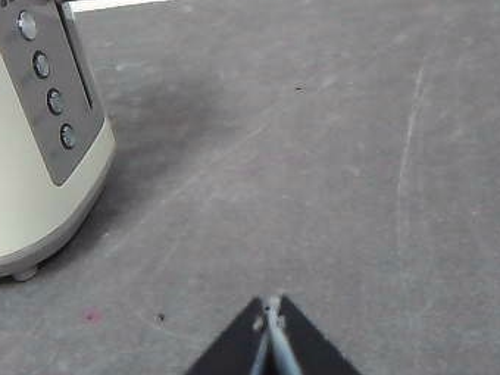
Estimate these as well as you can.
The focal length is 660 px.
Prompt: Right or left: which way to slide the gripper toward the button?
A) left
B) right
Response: A

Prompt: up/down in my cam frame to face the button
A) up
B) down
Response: A

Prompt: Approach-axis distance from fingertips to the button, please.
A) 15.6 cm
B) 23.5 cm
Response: B

